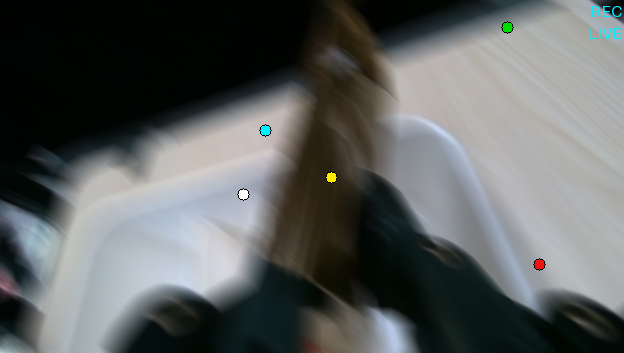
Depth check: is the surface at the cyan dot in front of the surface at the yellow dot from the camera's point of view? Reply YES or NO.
NO
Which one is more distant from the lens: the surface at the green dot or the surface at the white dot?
the surface at the green dot
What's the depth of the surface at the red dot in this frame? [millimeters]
216 millimetres
